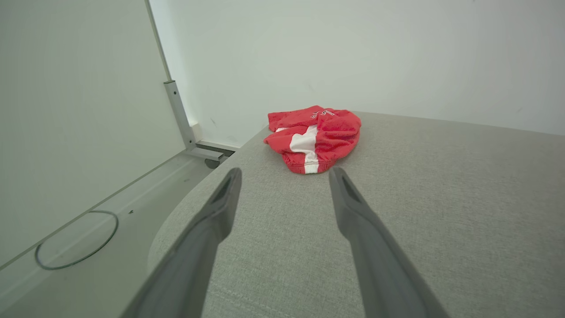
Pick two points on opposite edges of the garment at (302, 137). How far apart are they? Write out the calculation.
Actual span: about 14.3 cm
Endpoints: (272, 133), (354, 146)
Apparent span = sqrt((354 - 272)^2 + (146 - 133)^2) = 83 px
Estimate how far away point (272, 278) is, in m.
0.213
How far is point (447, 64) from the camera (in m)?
0.545
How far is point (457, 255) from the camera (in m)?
0.204
